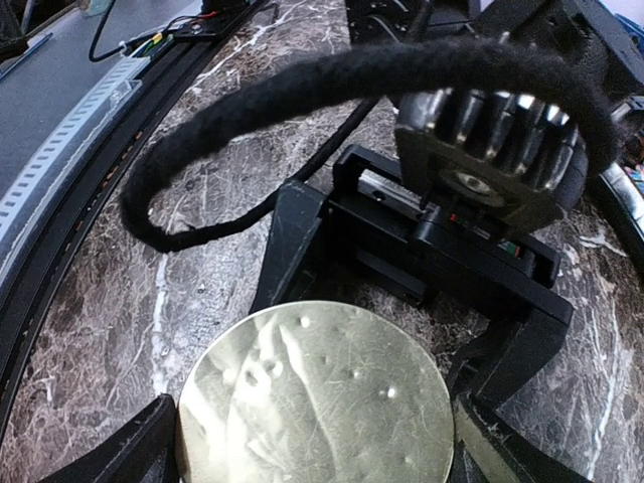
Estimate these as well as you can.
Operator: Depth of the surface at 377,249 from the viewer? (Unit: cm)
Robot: Approximately 15.2 cm.
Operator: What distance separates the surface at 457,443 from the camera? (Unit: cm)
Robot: Approximately 8.4 cm.
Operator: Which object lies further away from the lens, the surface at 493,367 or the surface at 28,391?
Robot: The surface at 28,391.
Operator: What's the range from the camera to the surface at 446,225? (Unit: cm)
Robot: Approximately 11.7 cm.
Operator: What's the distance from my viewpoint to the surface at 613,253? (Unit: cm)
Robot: Approximately 19.2 cm.
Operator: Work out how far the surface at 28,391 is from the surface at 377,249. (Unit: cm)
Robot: Approximately 21.4 cm.
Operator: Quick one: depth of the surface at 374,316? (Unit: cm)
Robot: Approximately 10.9 cm.
